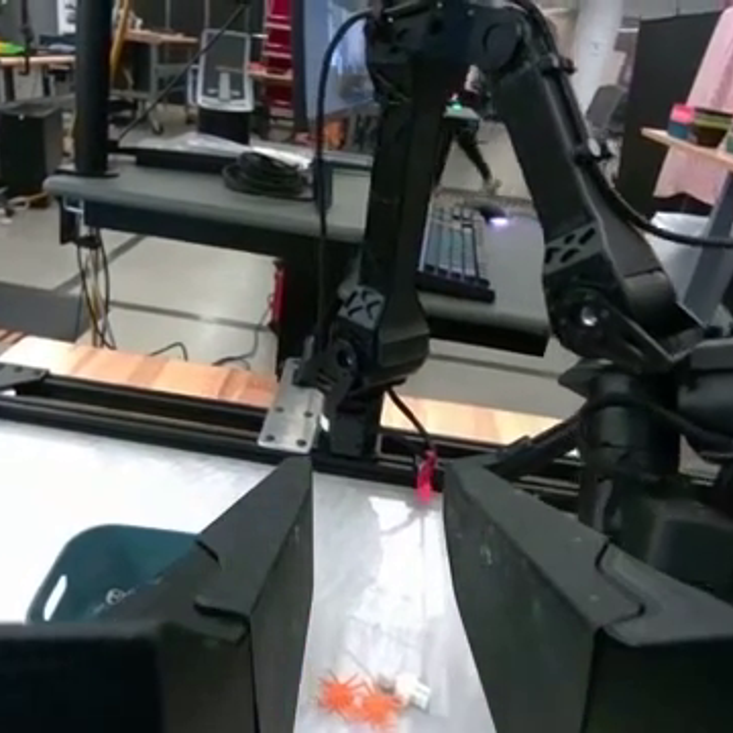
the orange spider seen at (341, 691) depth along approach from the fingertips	225 millimetres
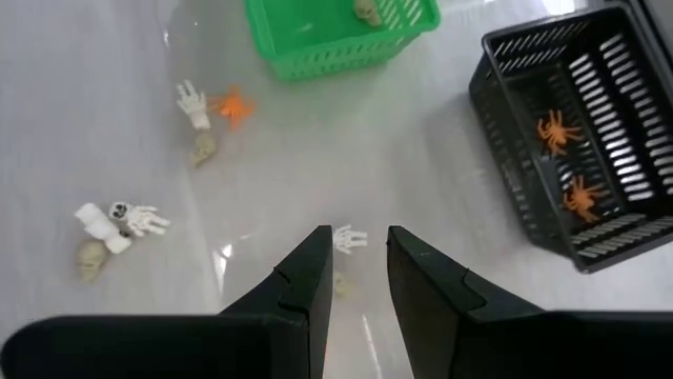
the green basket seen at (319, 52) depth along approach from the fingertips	124 millimetres
